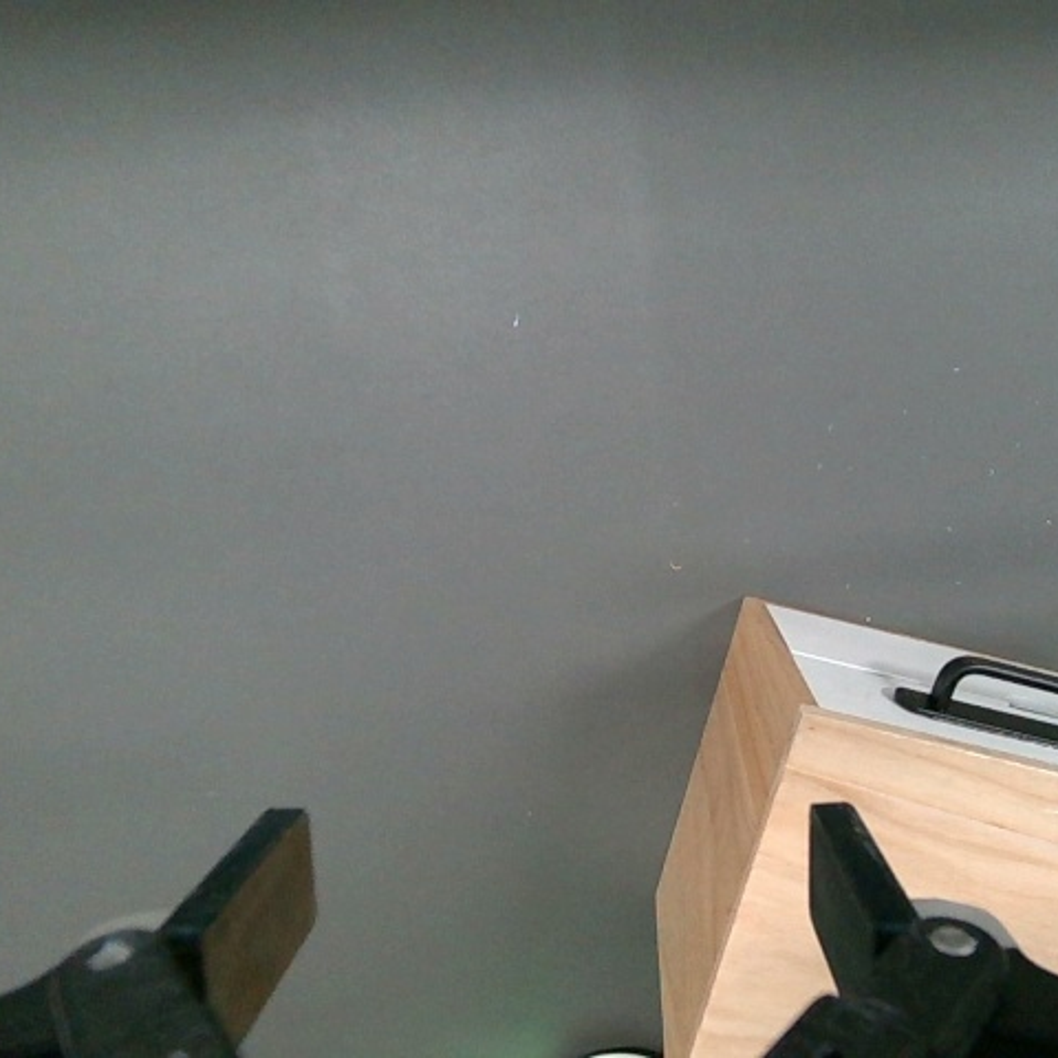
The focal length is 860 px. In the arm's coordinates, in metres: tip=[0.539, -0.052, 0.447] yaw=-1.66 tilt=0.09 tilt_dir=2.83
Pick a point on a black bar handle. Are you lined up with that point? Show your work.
Black bar handle: pixel (966, 666)
Spot straight below the gripper: (616, 514)
Gap right in the picture ≈ 0.192 m
Gap up in the picture ≈ -0.063 m
Picture right, in the arm's axes = (cos(yaw), sin(yaw)) = (cos(-1.66), sin(-1.66)) = (-0.089, -0.996)
Picture up, in the arm's axes = (-sin(yaw), cos(yaw)) = (0.996, -0.089)
Move = gap right × picture right + gap up × picture up = 0.192 × (-0.089, -0.996) + (-0.063) × (0.996, -0.089) = (-0.080, -0.186) m
New position = tip + move = (0.539, -0.052) + (-0.080, -0.186) = (0.459, -0.238) m
Distance to move = √((-0.080)² + (-0.186)²) = 0.202 m
Lined up (within 0.02 m)? 0.202 ≥ 0.02, so no
